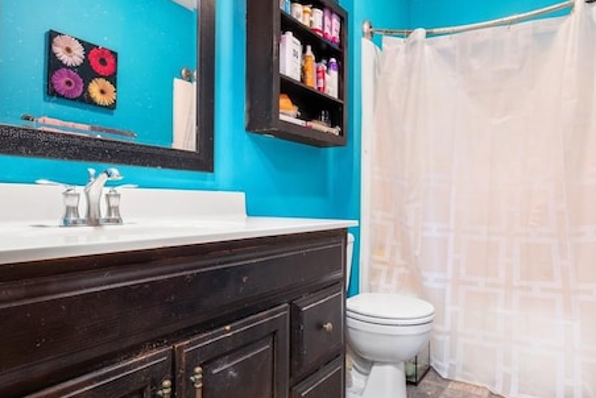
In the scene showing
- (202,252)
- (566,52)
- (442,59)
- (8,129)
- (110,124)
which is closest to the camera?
(202,252)

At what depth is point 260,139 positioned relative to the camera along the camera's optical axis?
65.7 inches

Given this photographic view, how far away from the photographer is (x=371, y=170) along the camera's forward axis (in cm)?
208

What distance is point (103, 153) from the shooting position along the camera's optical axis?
118cm

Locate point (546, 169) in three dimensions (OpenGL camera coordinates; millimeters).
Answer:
(1181, 141, -1639)

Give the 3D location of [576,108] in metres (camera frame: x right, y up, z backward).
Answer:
(1.27, 0.41, -1.55)

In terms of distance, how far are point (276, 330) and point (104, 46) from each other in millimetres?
992

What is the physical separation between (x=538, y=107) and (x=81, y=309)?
192 centimetres

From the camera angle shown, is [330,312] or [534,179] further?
[534,179]

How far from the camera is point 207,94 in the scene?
1.43 m

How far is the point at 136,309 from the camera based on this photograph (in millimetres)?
744

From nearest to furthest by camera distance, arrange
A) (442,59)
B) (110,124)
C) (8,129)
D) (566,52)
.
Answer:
1. (8,129)
2. (110,124)
3. (566,52)
4. (442,59)

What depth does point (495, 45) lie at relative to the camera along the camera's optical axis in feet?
5.84

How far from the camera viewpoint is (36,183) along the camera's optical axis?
1.03m

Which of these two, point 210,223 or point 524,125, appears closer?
point 210,223

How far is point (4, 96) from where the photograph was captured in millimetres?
1013

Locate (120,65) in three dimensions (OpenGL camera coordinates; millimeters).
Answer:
(-553, 427, -1246)

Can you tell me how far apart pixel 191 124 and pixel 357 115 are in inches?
40.8

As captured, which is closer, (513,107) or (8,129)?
(8,129)

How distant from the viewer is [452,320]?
6.25 feet

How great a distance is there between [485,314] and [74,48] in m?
2.01

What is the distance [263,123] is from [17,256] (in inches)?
42.0

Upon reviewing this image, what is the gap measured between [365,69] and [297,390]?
5.47 ft
